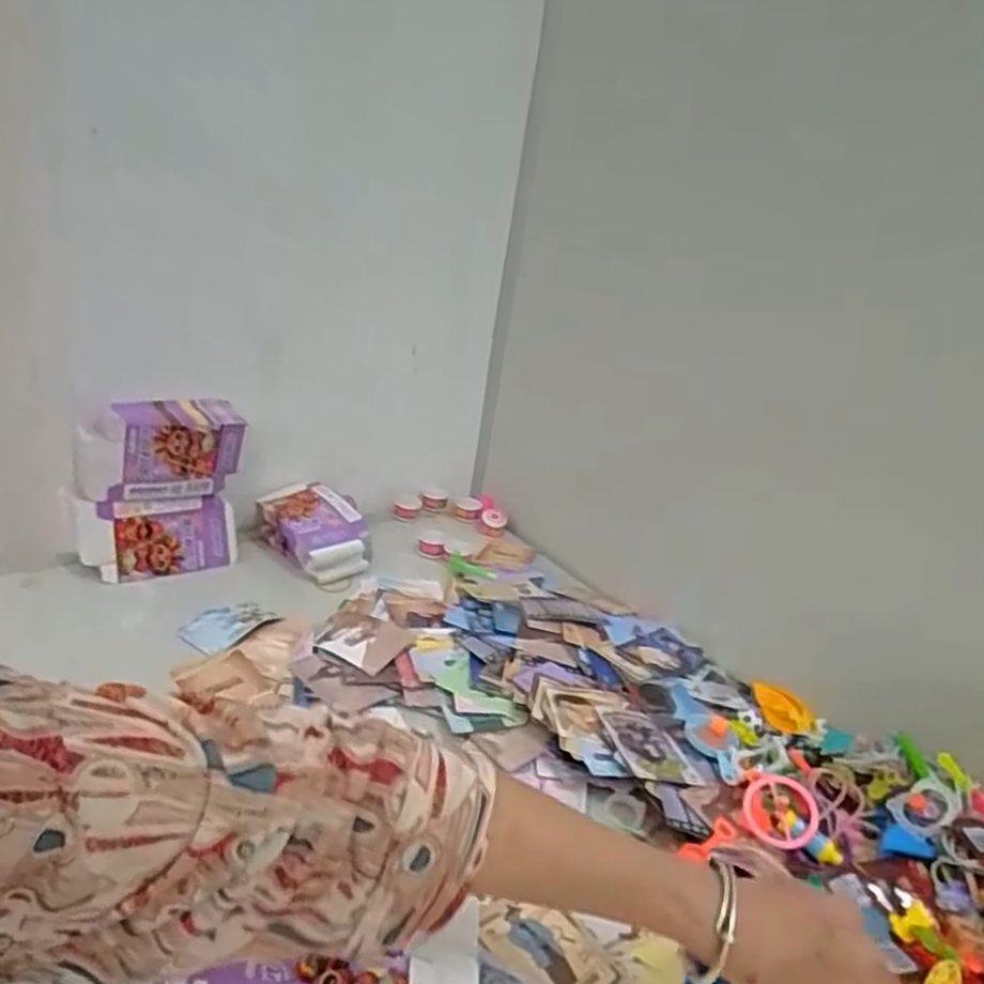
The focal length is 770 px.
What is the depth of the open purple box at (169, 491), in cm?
77.6
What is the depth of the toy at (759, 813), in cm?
55.4
